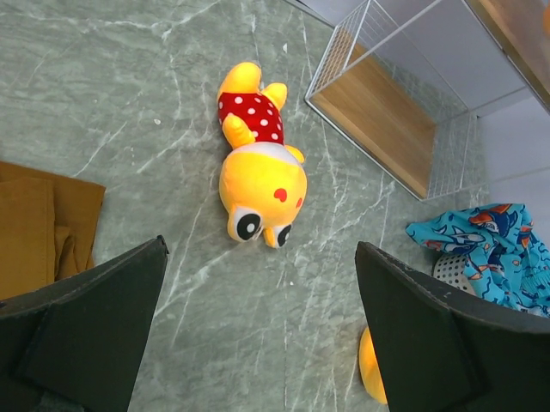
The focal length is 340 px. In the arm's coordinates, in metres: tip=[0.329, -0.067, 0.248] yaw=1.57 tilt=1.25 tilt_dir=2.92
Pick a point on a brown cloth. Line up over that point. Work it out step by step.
Brown cloth: at (50, 210)
Spot straight below the gripper: (139, 283)
Offset right in the picture ≈ -0.086 m
Offset up in the picture ≈ 0.045 m
Picture right, in the arm's axes = (cos(yaw), sin(yaw)) = (cos(1.57), sin(1.57)) = (0.001, 1.000)
Picture up, in the arm's axes = (-sin(yaw), cos(yaw)) = (-1.000, 0.001)
Move = offset right * picture right + offset up * picture up = -0.086 * (0.001, 1.000) + 0.045 * (-1.000, 0.001) = (-0.045, -0.086) m
New position = tip + move = (0.329, -0.067) + (-0.045, -0.086) = (0.284, -0.153) m
Length of the move = sqrt((-0.045)^2 + (-0.086)^2) = 0.097 m
Lined up before moving (within 0.02 m)? 0.097 >= 0.02, so no
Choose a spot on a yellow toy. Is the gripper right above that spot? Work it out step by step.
Yellow toy: at (262, 179)
Spot straight below the gripper: (139, 283)
Offset right in the picture ≈ 0.087 m
Offset up in the picture ≈ 0.102 m
Picture right, in the arm's axes = (cos(yaw), sin(yaw)) = (cos(1.57), sin(1.57)) = (0.001, 1.000)
Picture up, in the arm's axes = (-sin(yaw), cos(yaw)) = (-1.000, 0.001)
Move = offset right * picture right + offset up * picture up = 0.087 * (0.001, 1.000) + 0.102 * (-1.000, 0.001) = (-0.102, 0.087) m
New position = tip + move = (0.329, -0.067) + (-0.102, 0.087) = (0.227, 0.020) m
Length of the move = sqrt((-0.102)^2 + 0.087^2) = 0.134 m
Lined up (within 0.02 m)? 0.134 >= 0.02, so no
